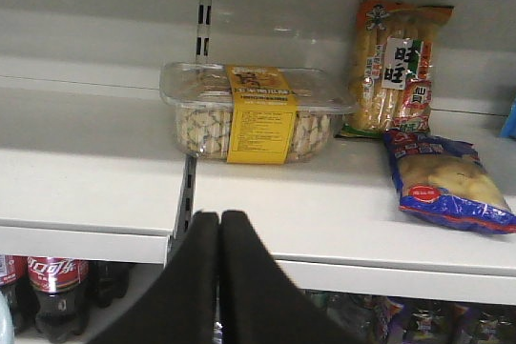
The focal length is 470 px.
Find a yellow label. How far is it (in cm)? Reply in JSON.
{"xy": [264, 99], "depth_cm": 54.5}
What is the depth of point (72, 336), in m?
0.692
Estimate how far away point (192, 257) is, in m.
0.091
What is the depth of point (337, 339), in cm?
6.6
